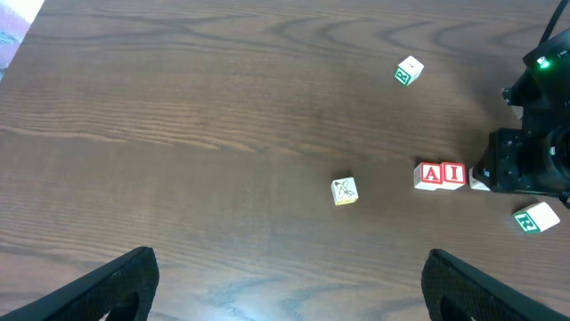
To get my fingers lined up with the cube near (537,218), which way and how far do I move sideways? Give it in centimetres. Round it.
33 cm right.

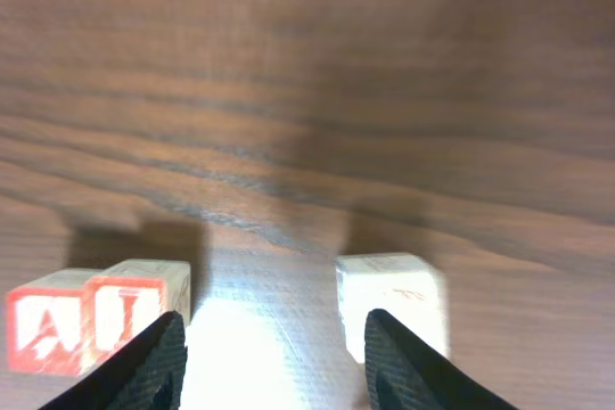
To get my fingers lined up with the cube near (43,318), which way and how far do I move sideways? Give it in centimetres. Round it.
8 cm left.

